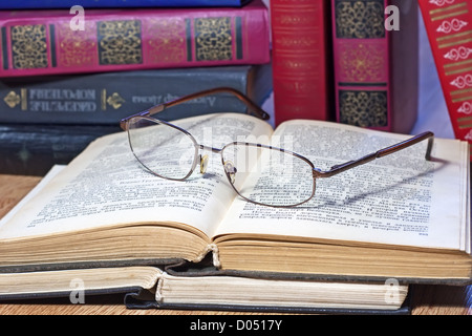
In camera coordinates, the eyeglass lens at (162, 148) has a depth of 689 millimetres.
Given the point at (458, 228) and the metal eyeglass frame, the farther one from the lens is the metal eyeglass frame.
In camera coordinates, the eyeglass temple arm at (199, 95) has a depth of 732 millimetres.
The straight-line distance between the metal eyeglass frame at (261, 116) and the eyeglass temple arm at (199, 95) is 52 millimetres.
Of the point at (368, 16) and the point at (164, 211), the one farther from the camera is the point at (368, 16).
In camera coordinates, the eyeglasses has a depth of 663 millimetres.
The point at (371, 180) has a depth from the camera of 633 millimetres.
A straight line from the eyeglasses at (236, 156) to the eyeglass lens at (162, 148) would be 54 millimetres long.
